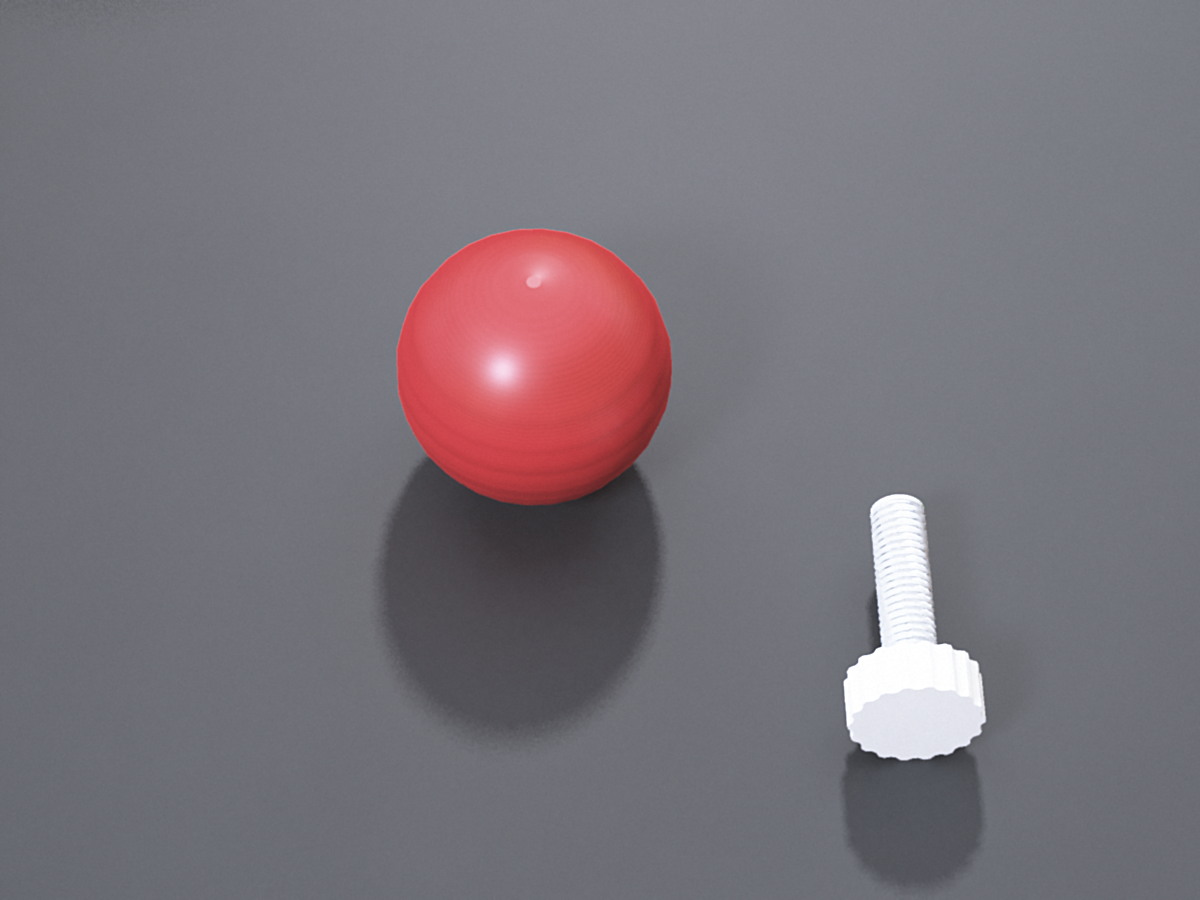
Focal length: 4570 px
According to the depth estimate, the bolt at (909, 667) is 24.9 inches from the camera.
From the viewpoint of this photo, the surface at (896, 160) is 27.9 inches away.
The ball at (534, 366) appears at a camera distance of 25.2 inches.
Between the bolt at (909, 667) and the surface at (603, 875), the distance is 2.0 inches.
